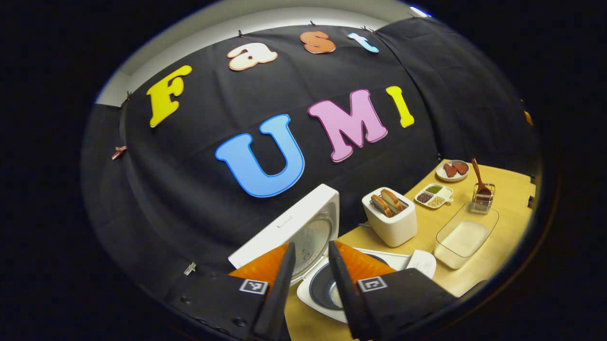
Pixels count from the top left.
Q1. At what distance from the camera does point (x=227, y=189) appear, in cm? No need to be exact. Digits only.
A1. 55

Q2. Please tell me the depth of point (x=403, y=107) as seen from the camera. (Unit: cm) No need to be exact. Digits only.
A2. 70

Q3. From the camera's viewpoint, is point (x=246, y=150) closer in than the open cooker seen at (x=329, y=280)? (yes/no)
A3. no

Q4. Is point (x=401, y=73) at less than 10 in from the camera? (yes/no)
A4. no

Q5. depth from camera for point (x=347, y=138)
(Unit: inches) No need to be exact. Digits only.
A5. 25

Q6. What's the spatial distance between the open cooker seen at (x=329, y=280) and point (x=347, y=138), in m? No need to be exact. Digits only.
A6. 0.61

